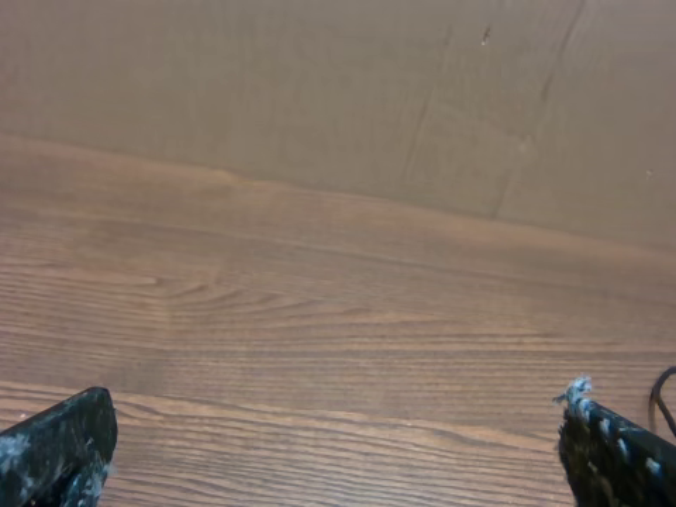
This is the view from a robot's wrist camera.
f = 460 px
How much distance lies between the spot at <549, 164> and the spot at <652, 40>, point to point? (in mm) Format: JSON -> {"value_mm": 181}
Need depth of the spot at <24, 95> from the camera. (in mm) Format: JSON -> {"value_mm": 550}
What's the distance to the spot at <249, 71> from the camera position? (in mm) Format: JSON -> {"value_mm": 547}
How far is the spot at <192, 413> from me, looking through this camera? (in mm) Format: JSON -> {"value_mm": 283}
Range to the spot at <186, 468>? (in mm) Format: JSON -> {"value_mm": 253}
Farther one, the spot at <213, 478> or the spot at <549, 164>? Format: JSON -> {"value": "spot at <549, 164>"}
